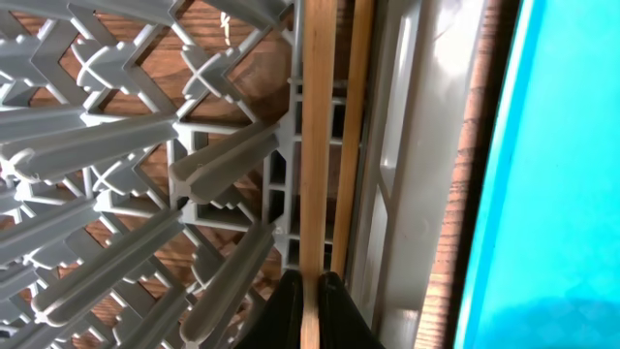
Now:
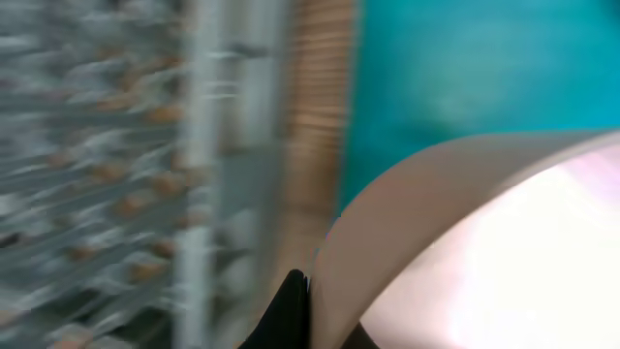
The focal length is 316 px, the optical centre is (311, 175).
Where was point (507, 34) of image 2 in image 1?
out of view
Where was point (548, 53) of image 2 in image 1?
out of view
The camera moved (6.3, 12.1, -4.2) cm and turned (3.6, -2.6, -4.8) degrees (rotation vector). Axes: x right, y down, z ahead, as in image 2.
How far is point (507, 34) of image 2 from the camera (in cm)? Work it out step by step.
Same point in image 1: out of view, so can't triangulate
Depth ~ 18.1 cm
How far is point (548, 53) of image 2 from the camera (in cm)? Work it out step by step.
Same point in image 1: out of view, so can't triangulate
Depth ~ 17.9 cm
